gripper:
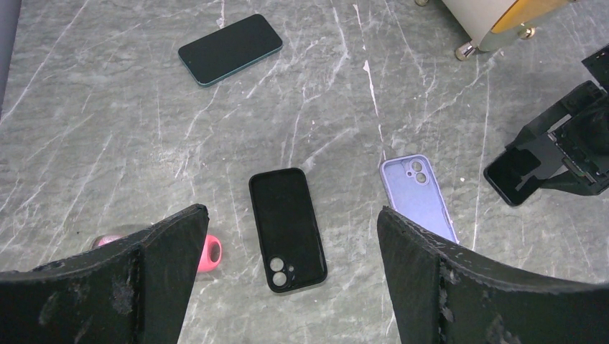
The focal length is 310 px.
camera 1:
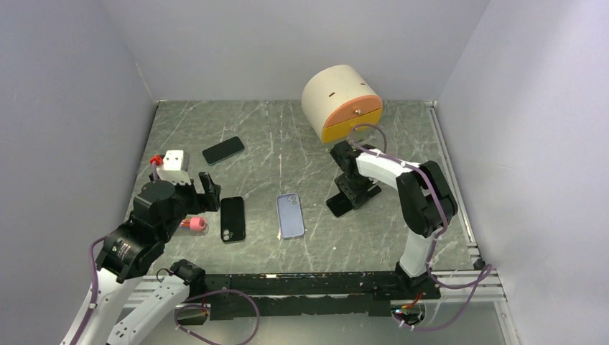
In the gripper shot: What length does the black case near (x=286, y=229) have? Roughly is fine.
154 mm
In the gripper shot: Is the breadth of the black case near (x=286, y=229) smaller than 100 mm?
yes
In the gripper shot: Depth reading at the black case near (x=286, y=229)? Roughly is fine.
398 mm
